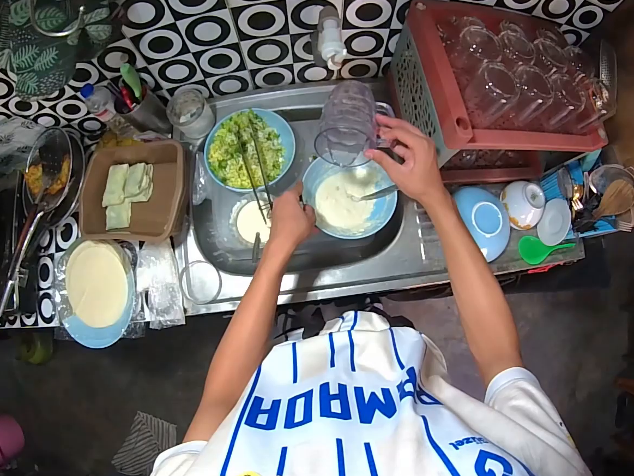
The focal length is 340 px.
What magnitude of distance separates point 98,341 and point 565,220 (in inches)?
45.40

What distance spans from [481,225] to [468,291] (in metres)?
0.274

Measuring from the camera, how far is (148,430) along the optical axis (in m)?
1.360

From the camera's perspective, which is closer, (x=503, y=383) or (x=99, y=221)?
(x=503, y=383)

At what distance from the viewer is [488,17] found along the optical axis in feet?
1.614

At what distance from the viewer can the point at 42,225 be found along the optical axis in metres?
0.650

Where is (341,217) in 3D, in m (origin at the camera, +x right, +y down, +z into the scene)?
(0.049, -0.040, 0.664)

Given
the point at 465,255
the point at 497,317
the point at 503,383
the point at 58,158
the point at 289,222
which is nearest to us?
the point at 503,383

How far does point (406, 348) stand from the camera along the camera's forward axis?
0.417 m

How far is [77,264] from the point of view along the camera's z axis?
27.29 inches

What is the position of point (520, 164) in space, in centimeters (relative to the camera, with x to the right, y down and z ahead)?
(52.3, -20.0, 74.1)

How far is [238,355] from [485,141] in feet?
1.619

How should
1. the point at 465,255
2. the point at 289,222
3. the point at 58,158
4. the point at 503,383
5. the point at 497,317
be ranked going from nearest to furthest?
the point at 503,383, the point at 497,317, the point at 465,255, the point at 289,222, the point at 58,158

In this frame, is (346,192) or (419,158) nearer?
(419,158)

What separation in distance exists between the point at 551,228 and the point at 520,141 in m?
0.332

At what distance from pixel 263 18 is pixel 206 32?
0.113m

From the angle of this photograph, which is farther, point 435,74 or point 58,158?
point 58,158

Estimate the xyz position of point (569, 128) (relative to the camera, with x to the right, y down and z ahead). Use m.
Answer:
(0.489, -0.224, 0.491)

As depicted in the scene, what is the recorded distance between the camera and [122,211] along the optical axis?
27.58 inches

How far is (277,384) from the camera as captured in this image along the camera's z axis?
0.375 metres

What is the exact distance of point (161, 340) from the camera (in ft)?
4.809

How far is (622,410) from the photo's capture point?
1.431 metres

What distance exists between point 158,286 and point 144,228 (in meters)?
0.161
